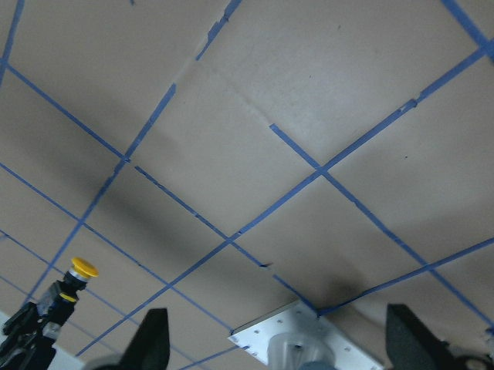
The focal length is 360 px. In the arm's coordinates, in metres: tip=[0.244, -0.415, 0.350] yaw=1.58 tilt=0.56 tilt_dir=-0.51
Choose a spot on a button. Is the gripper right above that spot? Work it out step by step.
Button: pixel (83, 270)
Where the gripper would land: (342, 81)
Gap right in the picture ≈ -0.315 m
Gap up in the picture ≈ -0.237 m
Picture right, in the arm's axes = (cos(yaw), sin(yaw)) = (cos(1.58), sin(1.58)) = (-0.009, 1.000)
Picture up, in the arm's axes = (-sin(yaw), cos(yaw)) = (-1.000, -0.009)
Move = gap right × picture right + gap up × picture up = -0.315 × (-0.009, 1.000) + (-0.237) × (-1.000, -0.009) = (0.240, -0.313) m
Goal = tip + move = (0.244, -0.415) + (0.240, -0.313) = (0.484, -0.728) m
Distance to move = √(0.240² + (-0.313)²) = 0.394 m
Lined up (within 0.02 m)? 0.394 ≥ 0.02, so no
